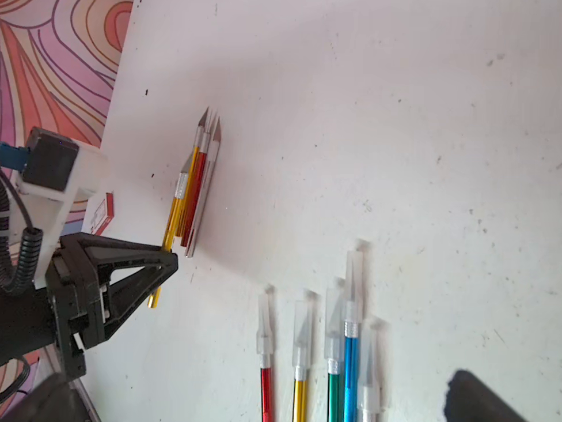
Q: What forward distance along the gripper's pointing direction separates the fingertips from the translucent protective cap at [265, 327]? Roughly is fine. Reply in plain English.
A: Only counting the approach direction, the translucent protective cap at [265, 327] is forward of the fingertip plane by 157 millimeters.
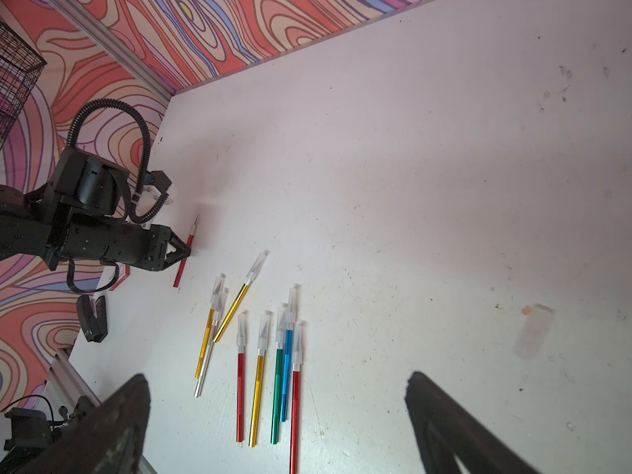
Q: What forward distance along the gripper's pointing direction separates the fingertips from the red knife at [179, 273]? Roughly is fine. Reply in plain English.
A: Only counting the approach direction, the red knife at [179, 273] is forward of the fingertip plane by 355 millimeters.
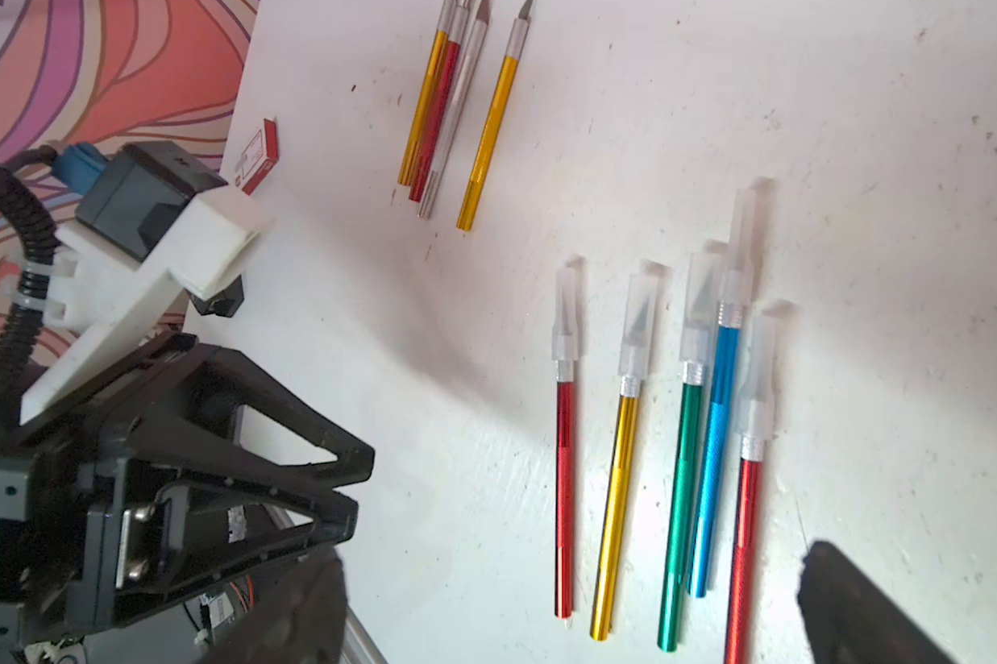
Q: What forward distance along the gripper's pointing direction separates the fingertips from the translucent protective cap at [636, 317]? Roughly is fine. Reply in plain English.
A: Only counting the approach direction, the translucent protective cap at [636, 317] is forward of the fingertip plane by 133 millimeters.
